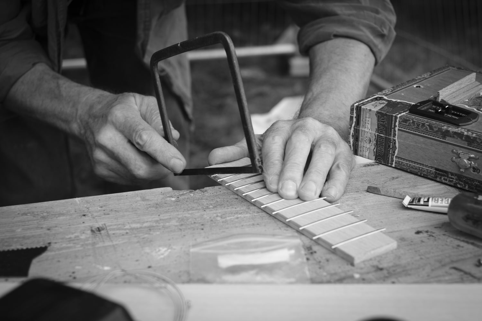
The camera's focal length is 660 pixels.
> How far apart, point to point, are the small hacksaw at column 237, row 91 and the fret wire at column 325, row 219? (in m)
0.180 m
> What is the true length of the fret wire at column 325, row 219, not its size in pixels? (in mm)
66 mm end to end.
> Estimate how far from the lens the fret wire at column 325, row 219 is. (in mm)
It's 764 mm away.
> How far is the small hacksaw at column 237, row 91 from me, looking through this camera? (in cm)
It's 73.8 cm away.
